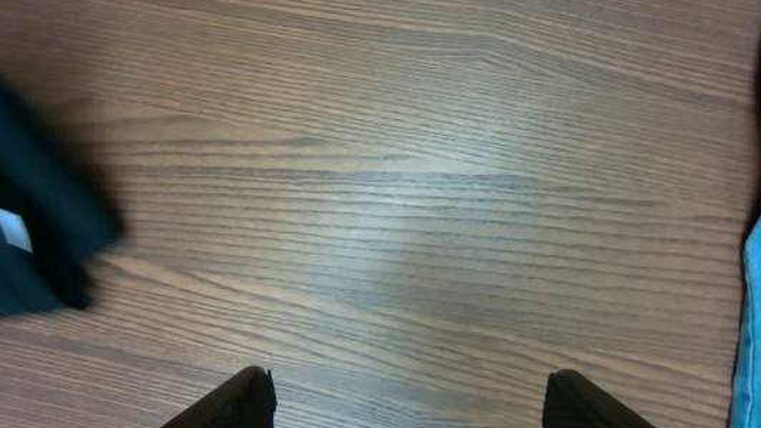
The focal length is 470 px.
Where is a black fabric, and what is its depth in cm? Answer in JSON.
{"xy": [16, 175], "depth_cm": 30.8}
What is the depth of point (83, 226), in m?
0.34
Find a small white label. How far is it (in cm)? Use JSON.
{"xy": [9, 222], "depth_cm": 31.1}
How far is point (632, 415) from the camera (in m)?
0.07
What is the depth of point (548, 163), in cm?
35.5
